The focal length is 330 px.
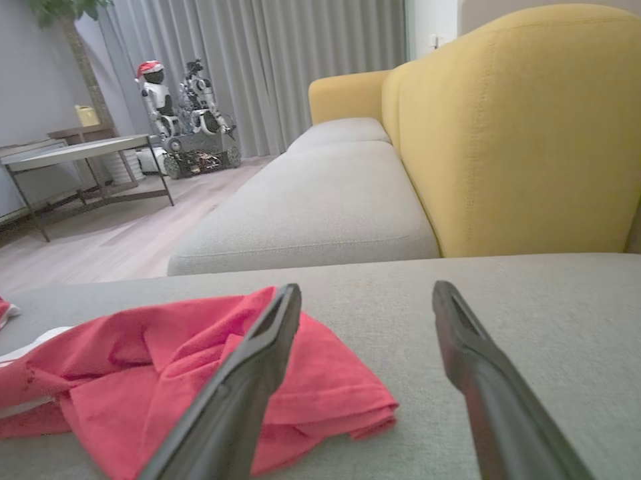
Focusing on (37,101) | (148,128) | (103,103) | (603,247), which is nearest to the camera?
(603,247)

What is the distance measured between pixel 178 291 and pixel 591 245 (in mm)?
657

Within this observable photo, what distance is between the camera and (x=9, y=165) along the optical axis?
193.8cm

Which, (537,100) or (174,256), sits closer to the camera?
(537,100)

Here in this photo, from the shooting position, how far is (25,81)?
9.043 ft

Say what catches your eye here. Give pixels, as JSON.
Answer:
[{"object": "garment", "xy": [153, 374]}]

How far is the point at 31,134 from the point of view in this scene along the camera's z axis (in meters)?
2.758

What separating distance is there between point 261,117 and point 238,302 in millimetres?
3734

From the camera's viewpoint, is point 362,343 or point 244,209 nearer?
point 362,343

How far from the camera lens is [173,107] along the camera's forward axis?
3594 mm

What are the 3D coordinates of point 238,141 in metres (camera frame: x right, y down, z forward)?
(-0.873, -1.054, 3.773)

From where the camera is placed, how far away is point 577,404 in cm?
20.1

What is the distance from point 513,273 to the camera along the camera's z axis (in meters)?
0.371

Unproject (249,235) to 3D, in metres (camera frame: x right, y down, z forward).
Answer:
(-0.142, -0.007, 0.693)

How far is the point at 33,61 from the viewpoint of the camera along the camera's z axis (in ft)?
9.288

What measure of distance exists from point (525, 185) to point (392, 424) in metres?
0.436

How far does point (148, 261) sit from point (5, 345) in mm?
1234

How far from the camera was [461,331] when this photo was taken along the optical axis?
8.0 cm
